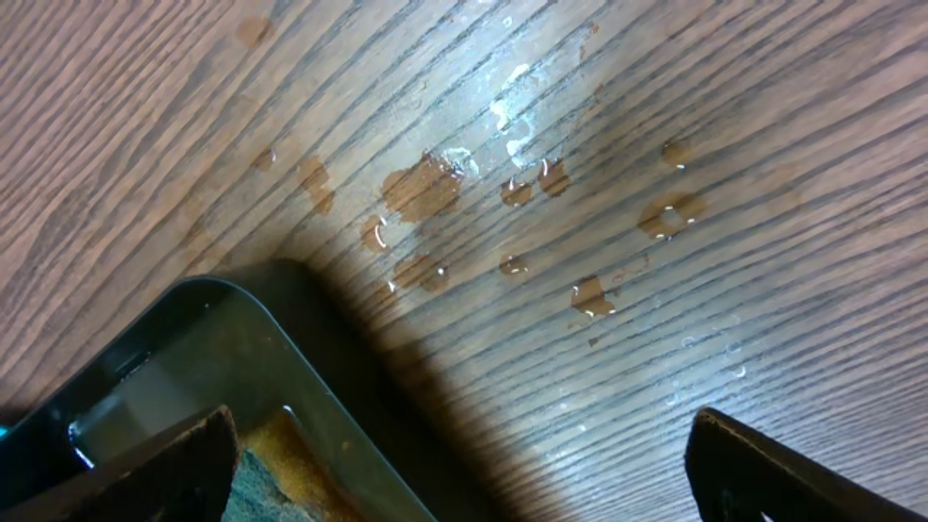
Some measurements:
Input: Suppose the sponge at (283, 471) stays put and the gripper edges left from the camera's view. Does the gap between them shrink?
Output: yes
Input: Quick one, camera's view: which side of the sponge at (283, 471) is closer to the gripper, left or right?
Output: right
